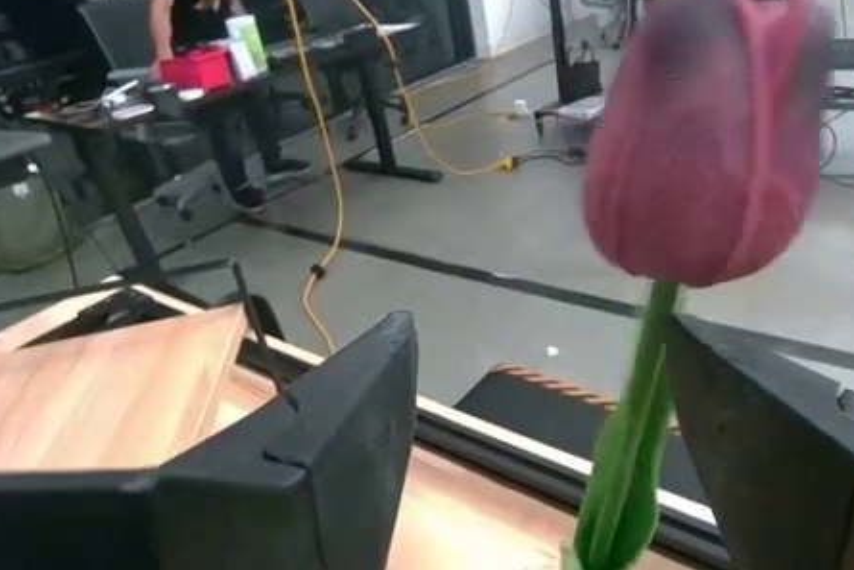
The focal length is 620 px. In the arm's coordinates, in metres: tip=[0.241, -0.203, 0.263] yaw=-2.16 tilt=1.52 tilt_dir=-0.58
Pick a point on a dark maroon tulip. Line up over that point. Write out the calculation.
Dark maroon tulip: at (703, 123)
Where the gripper would land: (583, 501)
Offset right in the image ~ 0.029 m
Offset up in the image ~ 0.006 m
Image right, in the arm's axes = (cos(yaw), sin(yaw)) = (cos(-2.16), sin(-2.16)) = (-0.556, -0.831)
Image up, in the arm's axes = (-sin(yaw), cos(yaw)) = (0.831, -0.556)
Move = offset right * image right + offset up * image up = 0.029 * (-0.556, -0.831) + 0.006 * (0.831, -0.556) = (-0.011, -0.027) m
Goal = tip + move = (0.241, -0.203) + (-0.011, -0.027) = (0.230, -0.230) m
Length of the move = sqrt((-0.011)**2 + (-0.027)**2) = 0.029 m
Already lined up (within 0.02 m)? 0.029 >= 0.02, so no
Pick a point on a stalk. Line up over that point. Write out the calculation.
Stalk: at (626, 440)
Where the gripper would land: (583, 501)
Offset right in the image ~ 0.010 m
Offset up in the image ~ -0.002 m
Image right, in the arm's axes = (cos(yaw), sin(yaw)) = (cos(-2.16), sin(-2.16)) = (-0.556, -0.831)
Image up, in the arm's axes = (-sin(yaw), cos(yaw)) = (0.831, -0.556)
Move = offset right * image right + offset up * image up = 0.010 * (-0.556, -0.831) + (-0.002) * (0.831, -0.556) = (-0.007, -0.007) m
Goal = tip + move = (0.241, -0.203) + (-0.007, -0.007) = (0.234, -0.210) m
Length of the move = sqrt((-0.007)**2 + (-0.007)**2) = 0.010 m
Already lined up (within 0.02 m)? 0.010 < 0.02, so yes
